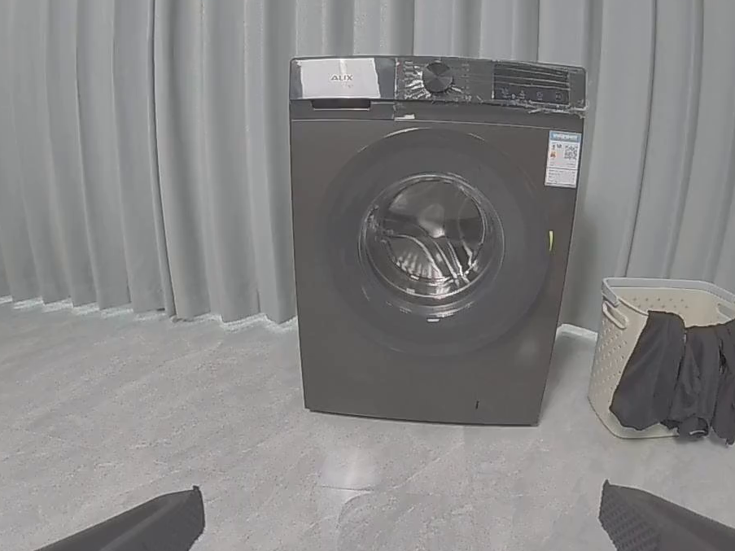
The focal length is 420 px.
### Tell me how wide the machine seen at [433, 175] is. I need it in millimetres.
Something like 588 millimetres.

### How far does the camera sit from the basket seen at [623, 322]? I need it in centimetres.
It's roughly 92.9 centimetres from the lens.

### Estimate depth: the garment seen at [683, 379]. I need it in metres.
0.835 metres.

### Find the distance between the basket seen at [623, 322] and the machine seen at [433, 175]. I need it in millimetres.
Close to 569 millimetres.

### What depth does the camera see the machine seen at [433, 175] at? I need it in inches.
About 33.0 inches from the camera.

